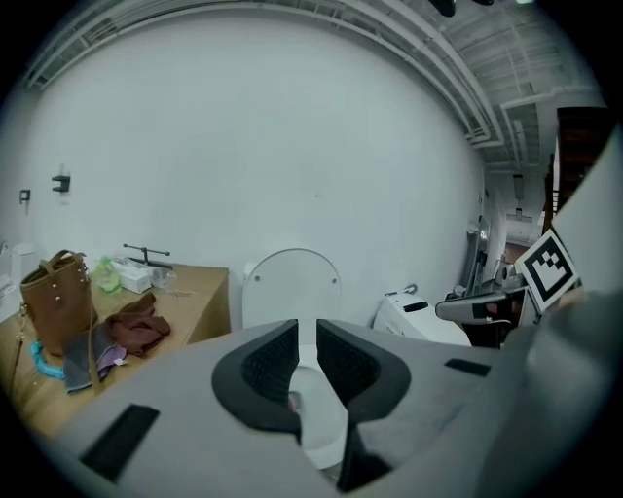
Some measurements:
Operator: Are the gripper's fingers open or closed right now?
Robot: Open, with a narrow gap.
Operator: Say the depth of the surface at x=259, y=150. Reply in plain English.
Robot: Around 22.6 inches.
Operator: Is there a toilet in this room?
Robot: Yes, against the wall.
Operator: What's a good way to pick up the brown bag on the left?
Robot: Lift it by its strap.
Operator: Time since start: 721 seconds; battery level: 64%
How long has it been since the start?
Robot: 721 seconds
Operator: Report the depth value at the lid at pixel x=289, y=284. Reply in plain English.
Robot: 19.6 inches.
